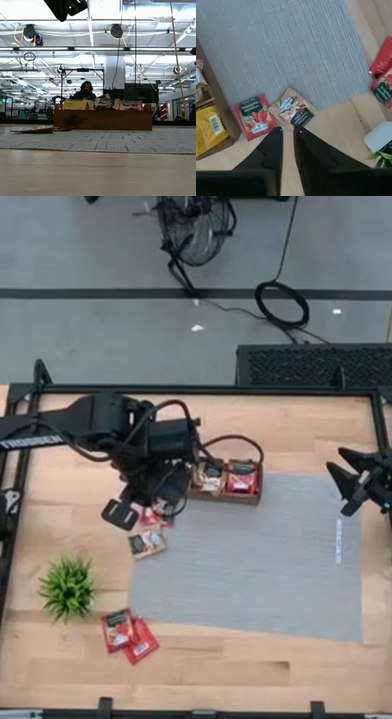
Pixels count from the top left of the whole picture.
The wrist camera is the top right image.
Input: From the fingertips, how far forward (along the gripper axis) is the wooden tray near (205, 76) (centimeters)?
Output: The approach-axis offset between the TCP and the wooden tray near (205, 76) is 18.6 cm.
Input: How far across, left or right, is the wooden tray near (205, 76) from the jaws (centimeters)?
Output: With respect to the gripper tips, the lateral displacement of the wooden tray near (205, 76) is 11.6 cm left.
